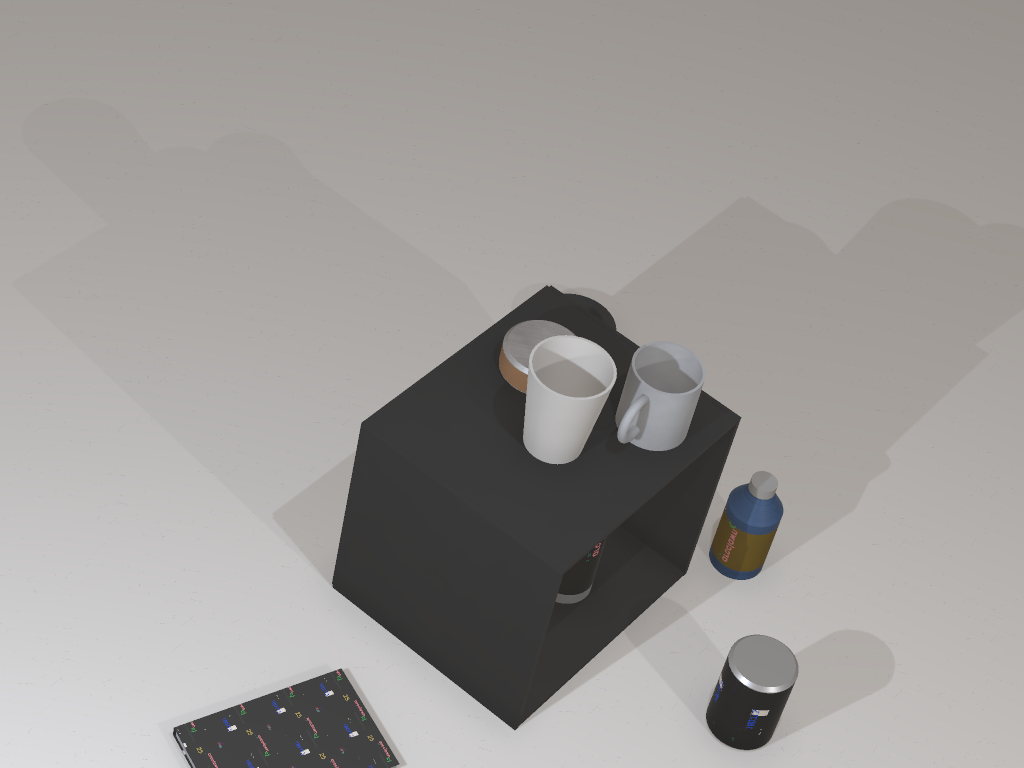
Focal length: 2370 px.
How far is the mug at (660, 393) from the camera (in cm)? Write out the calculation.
Physical span ≈ 11.1 cm
Edges: (645, 448), (675, 343)
Span in pixels = sqrt((675 - 645)^2 + (448 - 343)^2) = 109 px
Distance = focal length * physical span / span in pixels = 2370 * 11.1 / 109 = 241.3 cm
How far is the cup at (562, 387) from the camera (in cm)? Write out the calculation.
Physical span ≈ 12.7 cm
Edges: (531, 453), (586, 339)
Span in pixels = sqrt((586 - 531)^2 + (453 - 339)^2) = 127 px
Distance = focal length * physical span / span in pixels = 2370 * 12.7 / 127 = 237.0 cm
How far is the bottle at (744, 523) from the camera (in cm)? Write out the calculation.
Physical span ≈ 6.0 cm
Edges: (722, 515), (774, 534)
Span in pixels = sqrt((774 - 722)^2 + (534 - 515)^2) = 55 px
Distance = focal length * physical span / span in pixels = 2370 * 6.0 / 55 = 258.5 cm
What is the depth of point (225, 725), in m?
2.379
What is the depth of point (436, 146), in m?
3.071
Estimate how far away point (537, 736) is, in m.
2.452
